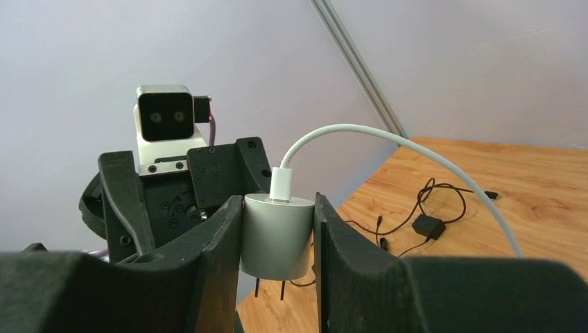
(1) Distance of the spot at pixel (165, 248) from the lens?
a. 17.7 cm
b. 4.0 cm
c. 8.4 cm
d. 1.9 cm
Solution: c.
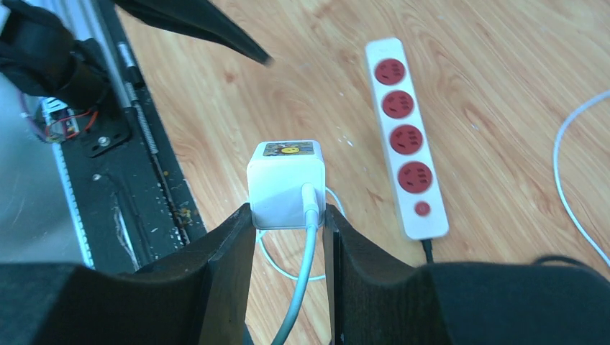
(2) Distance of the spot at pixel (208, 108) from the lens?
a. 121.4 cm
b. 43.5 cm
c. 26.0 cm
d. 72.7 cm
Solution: b.
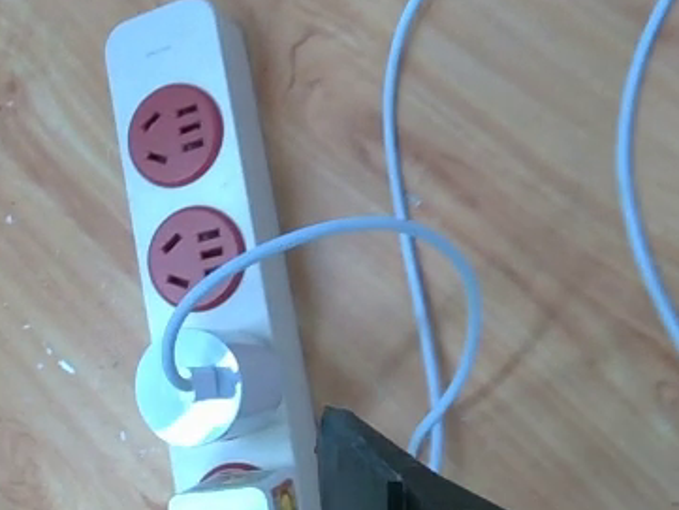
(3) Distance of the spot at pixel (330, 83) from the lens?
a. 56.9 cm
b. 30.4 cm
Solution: b.
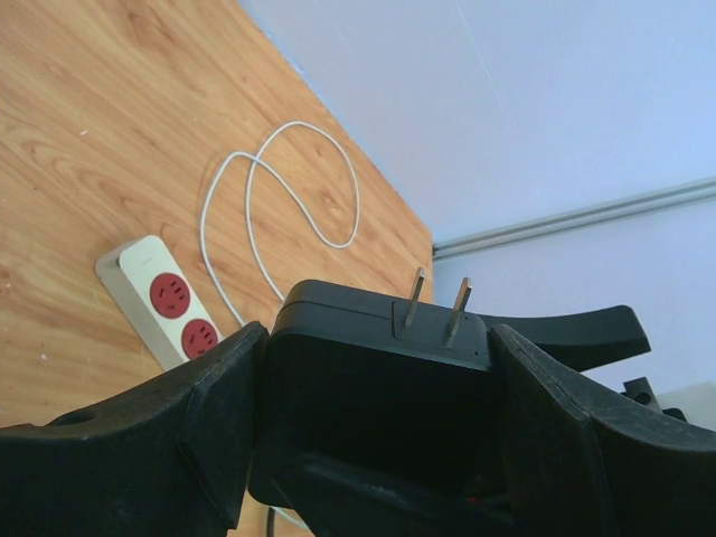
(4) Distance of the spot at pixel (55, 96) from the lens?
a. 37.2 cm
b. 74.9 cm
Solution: a.
